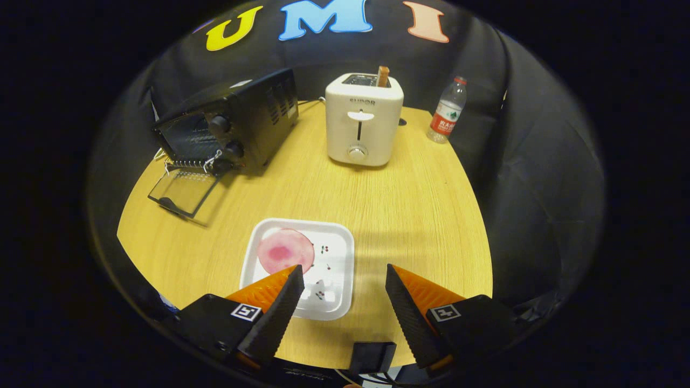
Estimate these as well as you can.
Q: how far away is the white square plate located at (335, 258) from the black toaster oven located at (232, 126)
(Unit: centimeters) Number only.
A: 27.9
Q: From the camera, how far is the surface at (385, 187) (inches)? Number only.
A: 12.3
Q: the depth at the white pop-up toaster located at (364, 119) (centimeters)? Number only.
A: 22.3
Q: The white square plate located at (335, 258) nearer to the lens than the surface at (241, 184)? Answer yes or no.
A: yes
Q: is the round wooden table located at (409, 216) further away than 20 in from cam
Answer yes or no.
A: no
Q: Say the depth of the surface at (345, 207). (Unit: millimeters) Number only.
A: 282
